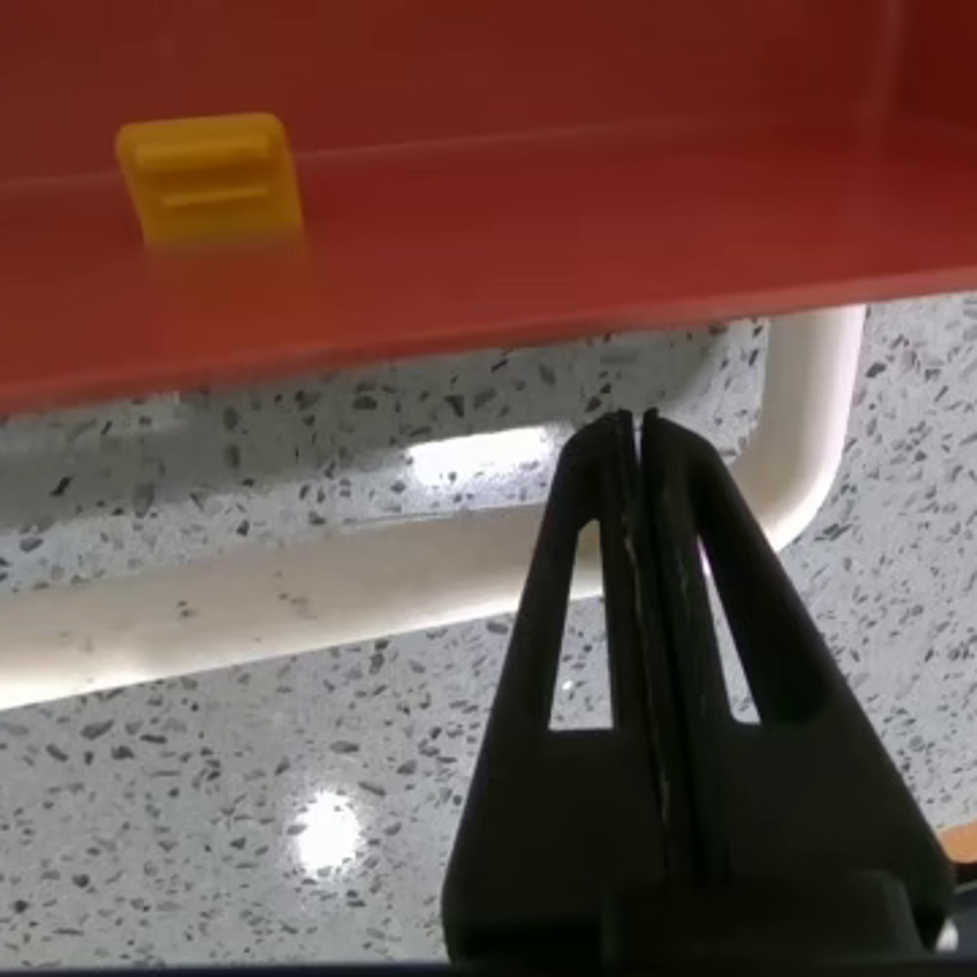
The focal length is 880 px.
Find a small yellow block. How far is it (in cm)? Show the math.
Position in the image: (210, 175)
Edge pixels: (203, 119), (216, 248)
Apparent span = sqrt((216 - 203)^2 + (248 - 119)^2) = 130 px
Physical span ≈ 1.3 cm
Distance from the camera = focal length * physical span / apparent span = 880 * 1.3 / 130 = 8.8 cm
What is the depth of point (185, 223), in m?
0.089
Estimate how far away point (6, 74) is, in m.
0.104
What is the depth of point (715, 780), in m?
0.073
